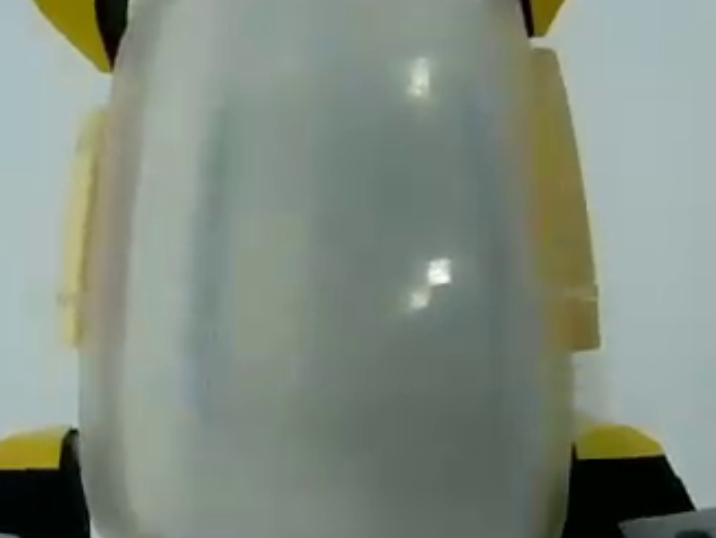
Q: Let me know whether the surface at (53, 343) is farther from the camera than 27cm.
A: no
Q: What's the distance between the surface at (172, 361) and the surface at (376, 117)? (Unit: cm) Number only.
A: 9.8
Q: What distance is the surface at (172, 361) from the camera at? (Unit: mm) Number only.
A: 136
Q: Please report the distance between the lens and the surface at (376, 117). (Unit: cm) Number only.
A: 13.5
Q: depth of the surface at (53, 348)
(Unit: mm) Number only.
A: 176
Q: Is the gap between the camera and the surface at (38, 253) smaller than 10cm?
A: no
